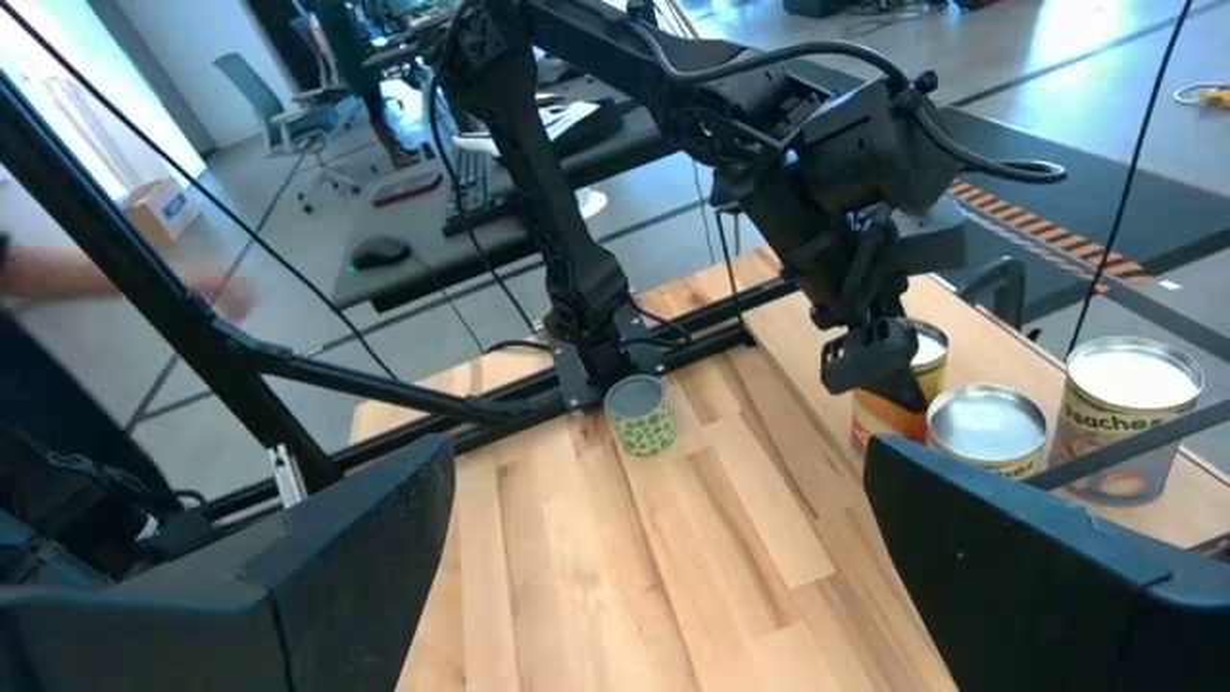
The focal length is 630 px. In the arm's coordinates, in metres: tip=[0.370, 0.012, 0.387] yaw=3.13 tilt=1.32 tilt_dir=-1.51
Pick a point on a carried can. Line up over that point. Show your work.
Carried can: pixel (881, 416)
Spot straight below the gripper: below the image
Offset right in the image ~ 0.124 m
Offset up in the image ~ 0.291 m
Image right, in the arm's axes = (cos(yaw), sin(yaw)) = (cos(3.13), sin(3.13)) = (-1.000, 0.012)
Image up, in the arm's axes = (-sin(yaw), cos(yaw)) = (-0.012, -1.000)
Move = offset right * image right + offset up * image up = 0.124 * (-1.000, 0.012) + 0.291 * (-0.012, -1.000) = (-0.127, -0.290) m
New position = tip + move = (0.370, 0.012) + (-0.127, -0.290) = (0.243, -0.278) m
Distance to move = sqrt((-0.127)**2 + (-0.290)**2) = 0.317 m
Lined up before moving (within 0.02 m)? 0.317 >= 0.02, so no
